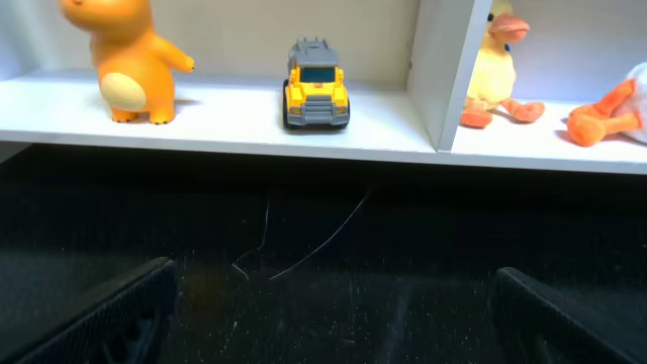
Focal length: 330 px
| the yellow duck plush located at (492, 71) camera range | 33 cm |
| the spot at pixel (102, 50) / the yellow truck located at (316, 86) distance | 19 cm |
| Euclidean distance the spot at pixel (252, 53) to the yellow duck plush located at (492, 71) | 29 cm |
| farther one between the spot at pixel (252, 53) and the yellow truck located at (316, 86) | The spot at pixel (252, 53) |
